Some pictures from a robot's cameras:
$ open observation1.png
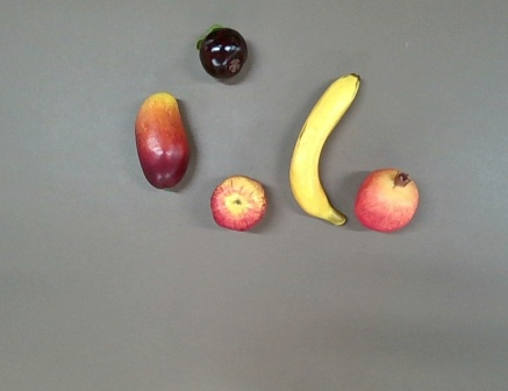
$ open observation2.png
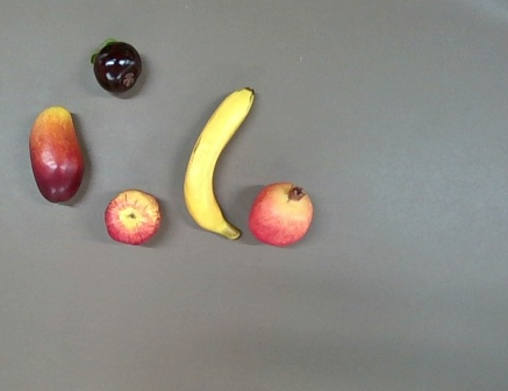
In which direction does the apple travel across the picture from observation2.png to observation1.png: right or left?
right
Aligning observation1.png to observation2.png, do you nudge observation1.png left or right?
left
